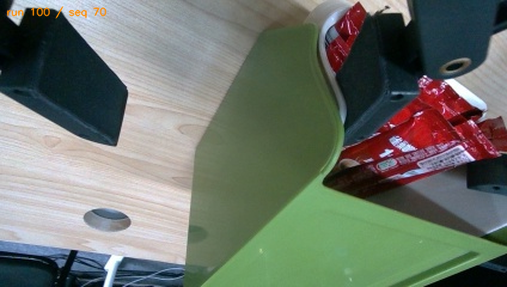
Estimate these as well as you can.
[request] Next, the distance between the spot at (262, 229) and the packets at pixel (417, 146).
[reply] 105 millimetres
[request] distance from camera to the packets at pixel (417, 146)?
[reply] 145 millimetres
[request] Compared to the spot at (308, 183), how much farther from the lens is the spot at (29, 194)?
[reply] 177 millimetres
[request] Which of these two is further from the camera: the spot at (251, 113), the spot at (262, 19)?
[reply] The spot at (262, 19)
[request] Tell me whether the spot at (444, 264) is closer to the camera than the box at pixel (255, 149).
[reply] No
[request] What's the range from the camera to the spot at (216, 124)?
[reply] 197 millimetres
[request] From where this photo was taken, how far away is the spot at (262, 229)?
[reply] 97 millimetres
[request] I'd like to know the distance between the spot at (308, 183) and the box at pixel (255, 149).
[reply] 46 millimetres
